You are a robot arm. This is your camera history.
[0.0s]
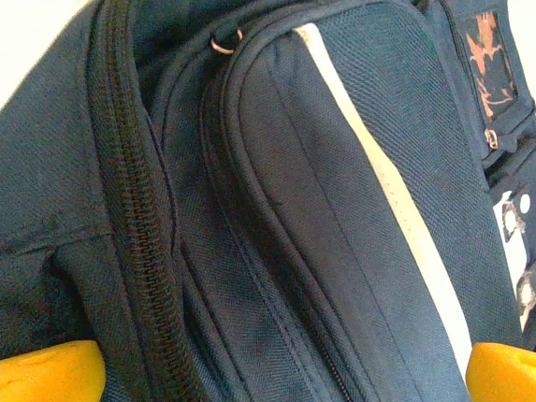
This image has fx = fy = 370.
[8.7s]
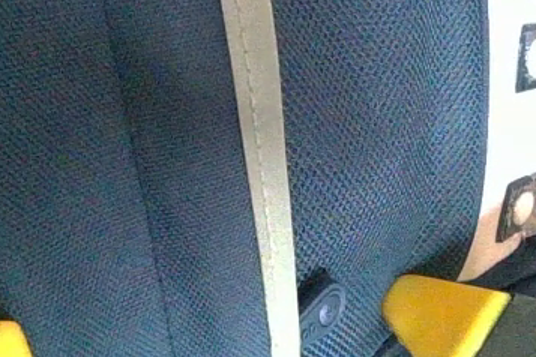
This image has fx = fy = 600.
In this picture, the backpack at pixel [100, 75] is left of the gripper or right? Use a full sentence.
Relative to my fingers, the backpack at pixel [100, 75] is on my left.
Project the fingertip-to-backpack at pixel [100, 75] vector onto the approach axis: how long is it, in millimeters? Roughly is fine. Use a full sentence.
Ignoring sideways offset, the backpack at pixel [100, 75] is ahead of the fingertips along the gripper's axis by 29 millimetres.
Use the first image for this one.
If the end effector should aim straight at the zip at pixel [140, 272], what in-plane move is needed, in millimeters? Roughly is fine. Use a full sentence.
The lateral and vertical move bringing the gripper in line with the zip at pixel [140, 272] is 33 millimetres to the left and 25 millimetres up.
